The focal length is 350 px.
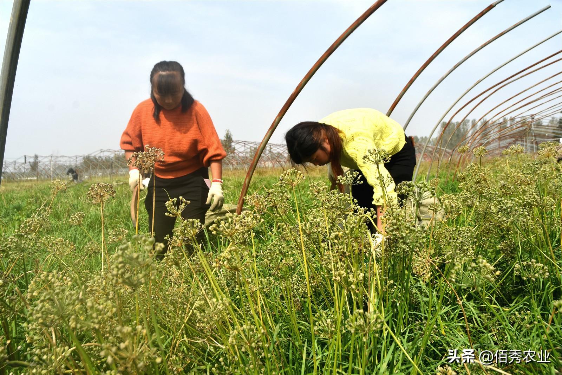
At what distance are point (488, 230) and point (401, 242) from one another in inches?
58.9

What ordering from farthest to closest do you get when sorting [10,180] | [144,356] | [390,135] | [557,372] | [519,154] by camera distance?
1. [10,180]
2. [519,154]
3. [390,135]
4. [557,372]
5. [144,356]

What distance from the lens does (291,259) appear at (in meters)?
2.03

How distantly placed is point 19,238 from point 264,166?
9395mm

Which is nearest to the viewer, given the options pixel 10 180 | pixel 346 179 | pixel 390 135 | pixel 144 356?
pixel 144 356

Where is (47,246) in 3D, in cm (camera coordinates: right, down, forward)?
(-142, 36, 216)

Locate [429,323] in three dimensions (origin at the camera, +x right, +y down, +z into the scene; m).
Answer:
(0.63, 0.58, 1.51)

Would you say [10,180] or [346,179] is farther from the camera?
[10,180]

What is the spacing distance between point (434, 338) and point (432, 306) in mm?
336

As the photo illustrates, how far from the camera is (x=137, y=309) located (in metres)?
1.35

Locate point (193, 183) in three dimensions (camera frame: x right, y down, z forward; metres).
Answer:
(-1.05, -0.05, 4.26)

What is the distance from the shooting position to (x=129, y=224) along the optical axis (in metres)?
5.30

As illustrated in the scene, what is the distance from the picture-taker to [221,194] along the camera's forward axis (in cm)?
366

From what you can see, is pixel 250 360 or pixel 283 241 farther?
pixel 283 241

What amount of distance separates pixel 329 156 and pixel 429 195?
178 cm

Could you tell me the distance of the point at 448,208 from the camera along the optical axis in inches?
83.0

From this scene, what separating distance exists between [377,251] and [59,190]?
2.34 m

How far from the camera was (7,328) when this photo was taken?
4.97ft

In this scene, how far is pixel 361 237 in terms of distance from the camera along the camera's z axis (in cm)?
168

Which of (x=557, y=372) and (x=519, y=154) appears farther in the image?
(x=519, y=154)

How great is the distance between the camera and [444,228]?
7.06 feet

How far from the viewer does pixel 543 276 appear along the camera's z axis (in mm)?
1846

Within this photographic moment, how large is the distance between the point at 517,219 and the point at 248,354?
1.68 metres
